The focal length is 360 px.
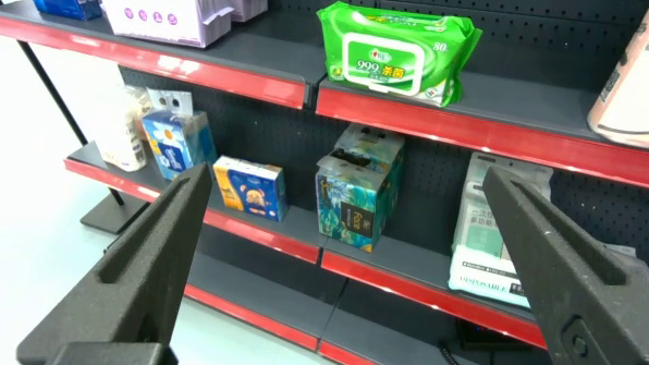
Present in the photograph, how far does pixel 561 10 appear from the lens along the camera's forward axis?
0.60 m

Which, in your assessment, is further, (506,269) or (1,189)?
(1,189)

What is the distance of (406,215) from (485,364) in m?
0.48

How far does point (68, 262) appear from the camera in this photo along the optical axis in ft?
3.96

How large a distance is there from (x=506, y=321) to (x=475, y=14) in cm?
57.2

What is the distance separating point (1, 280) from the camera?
115.3 centimetres

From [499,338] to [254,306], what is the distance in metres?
0.68

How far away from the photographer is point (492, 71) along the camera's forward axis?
0.58 meters

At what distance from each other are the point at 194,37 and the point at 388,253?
558 mm

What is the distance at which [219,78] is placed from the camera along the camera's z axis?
595 mm

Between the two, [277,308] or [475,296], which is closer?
[475,296]

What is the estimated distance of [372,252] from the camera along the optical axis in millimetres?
776

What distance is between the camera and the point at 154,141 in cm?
84.5

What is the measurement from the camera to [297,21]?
0.73 metres

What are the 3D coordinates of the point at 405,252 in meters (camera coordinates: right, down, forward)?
(0.177, 0.152, 0.779)

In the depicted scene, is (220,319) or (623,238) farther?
(220,319)

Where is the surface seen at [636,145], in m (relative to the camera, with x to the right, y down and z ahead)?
(0.363, -0.043, 0.419)
